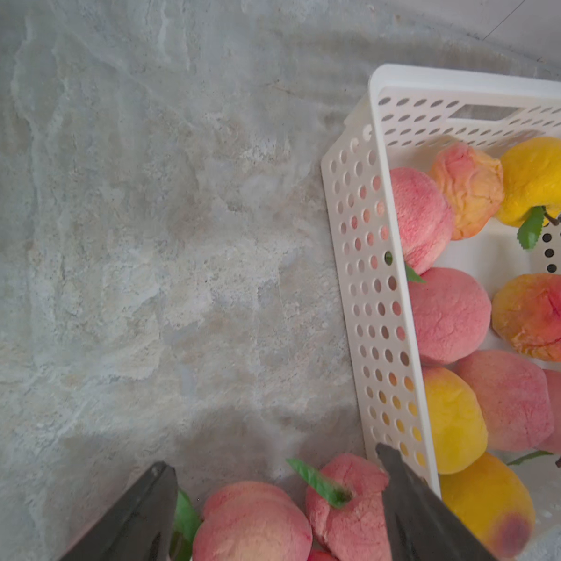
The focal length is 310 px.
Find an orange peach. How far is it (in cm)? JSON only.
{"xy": [467, 174], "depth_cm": 23.9}
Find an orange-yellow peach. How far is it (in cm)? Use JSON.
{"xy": [542, 320], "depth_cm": 25.7}
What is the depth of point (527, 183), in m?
0.263
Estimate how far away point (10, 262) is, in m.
0.183
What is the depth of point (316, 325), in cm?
24.6
